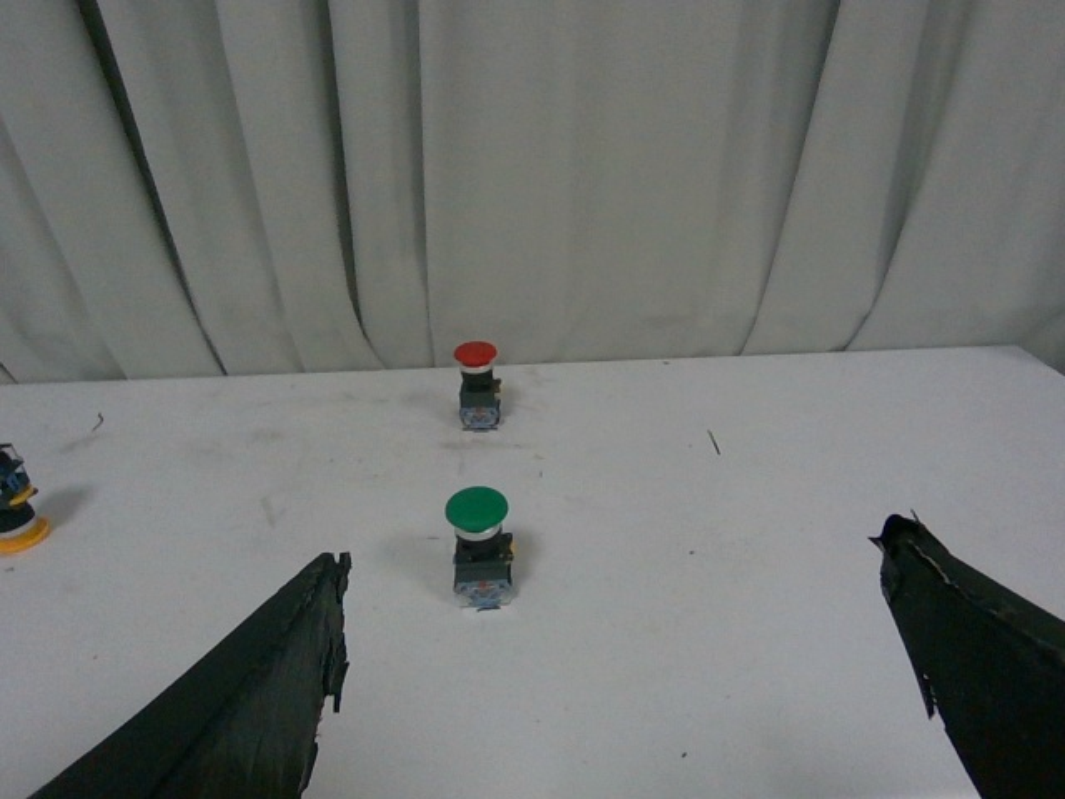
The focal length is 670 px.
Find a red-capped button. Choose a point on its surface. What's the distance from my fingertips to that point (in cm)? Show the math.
Where the fingertips would meet: at (585, 556), depth ≈ 10.0 cm
Red-capped button: at (475, 353), depth ≈ 58.4 cm
Ahead = object depth - fingertip depth = 58.4 - 10.0 = 48.4 cm
Right of the fingertips ≈ -5.9 cm
Down from the fingertips ≈ -7.0 cm
Distance = sqrt(ahead^2 + right^2 + down^2) = sqrt(48.4^2 + (-5.9)^2 + (-7.0)^2) = 49.3 cm
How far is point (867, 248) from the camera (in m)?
0.643
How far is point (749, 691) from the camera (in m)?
0.376
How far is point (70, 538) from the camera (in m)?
0.509
